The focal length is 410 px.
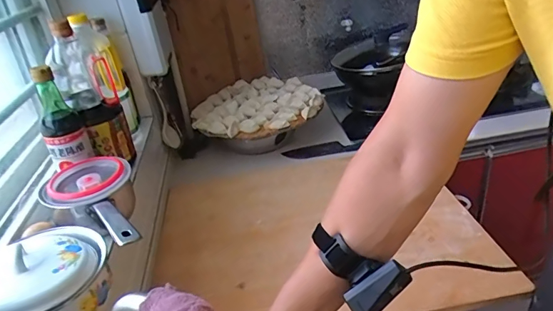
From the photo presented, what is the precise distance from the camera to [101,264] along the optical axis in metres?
0.500

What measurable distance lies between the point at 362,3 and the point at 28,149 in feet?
3.909

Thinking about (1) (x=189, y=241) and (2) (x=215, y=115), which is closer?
(1) (x=189, y=241)

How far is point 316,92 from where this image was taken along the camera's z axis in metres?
1.205

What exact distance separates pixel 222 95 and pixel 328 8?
1.717 feet

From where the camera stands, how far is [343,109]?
1687 mm

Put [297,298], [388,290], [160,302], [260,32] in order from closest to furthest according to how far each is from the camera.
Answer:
[160,302] → [388,290] → [297,298] → [260,32]

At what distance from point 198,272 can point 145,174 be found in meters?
0.442

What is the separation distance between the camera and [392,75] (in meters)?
1.340

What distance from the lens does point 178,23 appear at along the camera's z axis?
3.810ft

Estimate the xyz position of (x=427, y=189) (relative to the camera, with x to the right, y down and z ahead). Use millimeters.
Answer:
(157, 35, 422)

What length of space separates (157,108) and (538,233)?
181.6 cm

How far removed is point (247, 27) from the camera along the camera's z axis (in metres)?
1.381

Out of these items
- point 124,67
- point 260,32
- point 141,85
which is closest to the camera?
point 124,67

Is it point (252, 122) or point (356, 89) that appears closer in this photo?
point (252, 122)

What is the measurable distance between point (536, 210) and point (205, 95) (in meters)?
1.735

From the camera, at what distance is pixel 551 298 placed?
0.596 m

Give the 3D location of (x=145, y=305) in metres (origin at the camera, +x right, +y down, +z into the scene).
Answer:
(-0.097, 0.111, 0.300)

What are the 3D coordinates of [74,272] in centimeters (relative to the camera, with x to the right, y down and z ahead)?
(-23.6, 13.6, 47.5)

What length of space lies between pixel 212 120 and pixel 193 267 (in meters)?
0.456

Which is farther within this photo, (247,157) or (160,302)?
(247,157)

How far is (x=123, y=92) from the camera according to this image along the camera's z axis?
0.903 metres

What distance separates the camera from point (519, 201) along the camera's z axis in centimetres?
200.6
